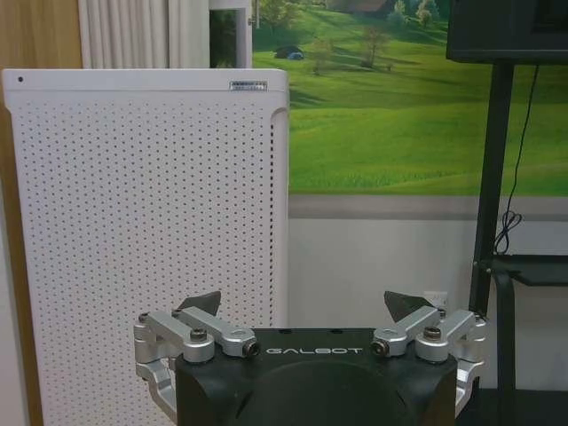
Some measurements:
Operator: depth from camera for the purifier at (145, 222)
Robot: around 70.1 centimetres
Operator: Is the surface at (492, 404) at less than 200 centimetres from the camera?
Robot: yep
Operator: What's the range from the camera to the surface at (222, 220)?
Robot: around 69.3 centimetres
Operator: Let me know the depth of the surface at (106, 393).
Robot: around 77.5 centimetres
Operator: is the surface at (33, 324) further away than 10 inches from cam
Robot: yep
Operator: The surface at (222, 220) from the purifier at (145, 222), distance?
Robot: around 15.5 centimetres
